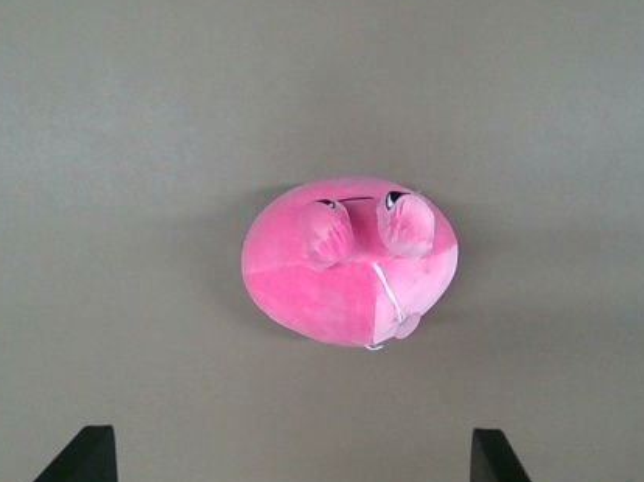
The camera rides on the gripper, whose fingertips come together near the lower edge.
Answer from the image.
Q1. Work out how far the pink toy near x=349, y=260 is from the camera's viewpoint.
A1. Looks like 18.2 inches.

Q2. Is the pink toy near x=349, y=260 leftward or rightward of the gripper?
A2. Pretty sure it's right.

